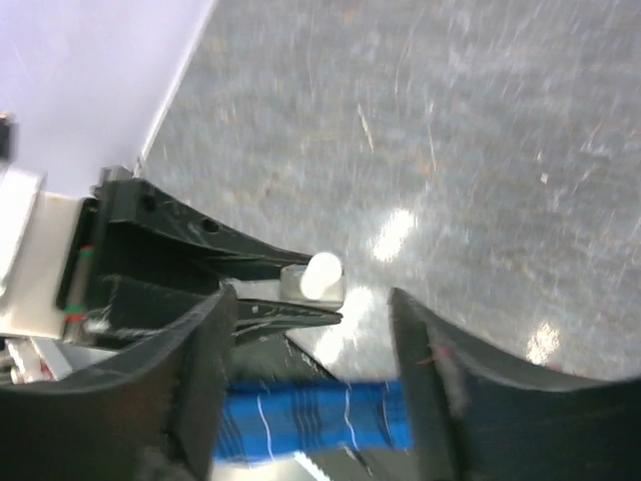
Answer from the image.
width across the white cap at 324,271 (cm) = 1.5
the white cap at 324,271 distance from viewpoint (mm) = 183
